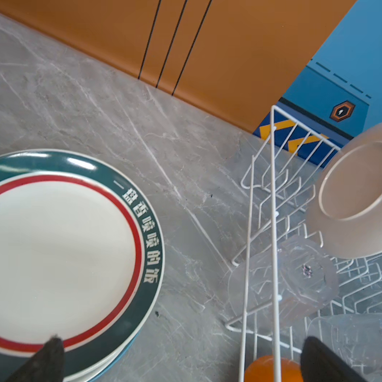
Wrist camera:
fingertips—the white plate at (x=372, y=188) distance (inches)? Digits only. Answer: 11.5
